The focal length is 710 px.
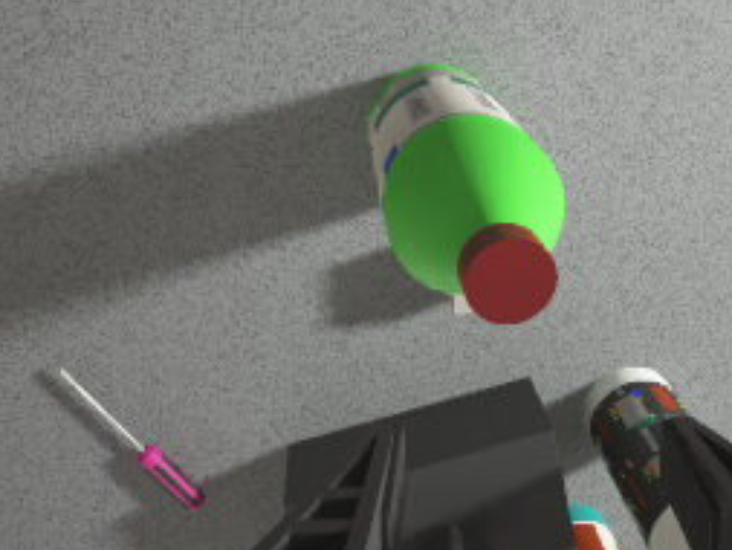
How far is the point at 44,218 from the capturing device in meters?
0.400

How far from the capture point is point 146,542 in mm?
503

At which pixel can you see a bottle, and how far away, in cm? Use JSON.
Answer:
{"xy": [467, 192], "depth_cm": 23.8}

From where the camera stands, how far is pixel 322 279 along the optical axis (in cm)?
42.3

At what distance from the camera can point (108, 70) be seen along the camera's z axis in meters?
0.366

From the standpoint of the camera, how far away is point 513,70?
37.2 centimetres

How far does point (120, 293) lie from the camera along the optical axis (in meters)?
0.421

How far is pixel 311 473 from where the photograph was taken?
443 mm

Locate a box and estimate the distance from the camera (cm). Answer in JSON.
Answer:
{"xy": [467, 481], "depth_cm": 42.5}

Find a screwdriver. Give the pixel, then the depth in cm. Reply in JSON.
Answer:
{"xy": [149, 455], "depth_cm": 45.7}
